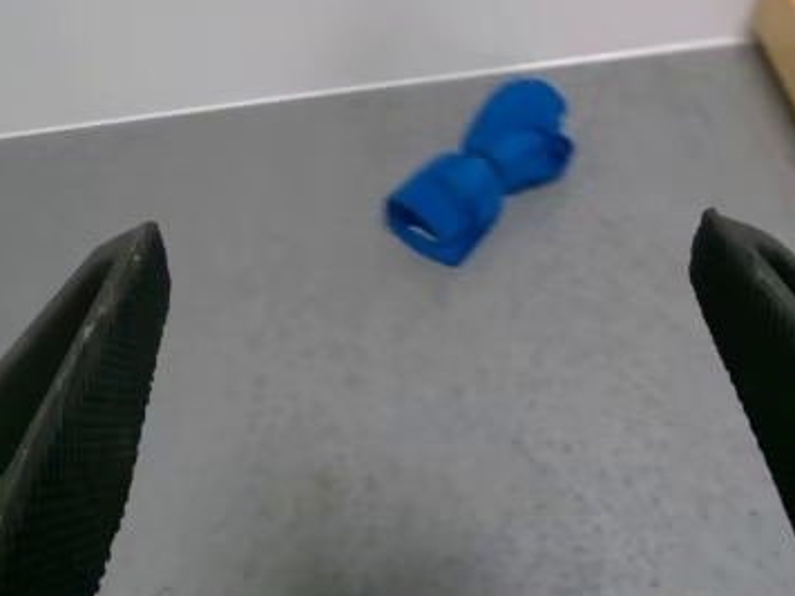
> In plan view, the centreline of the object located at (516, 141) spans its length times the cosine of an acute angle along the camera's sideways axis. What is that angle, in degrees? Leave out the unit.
40
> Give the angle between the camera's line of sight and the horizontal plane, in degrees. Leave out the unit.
50
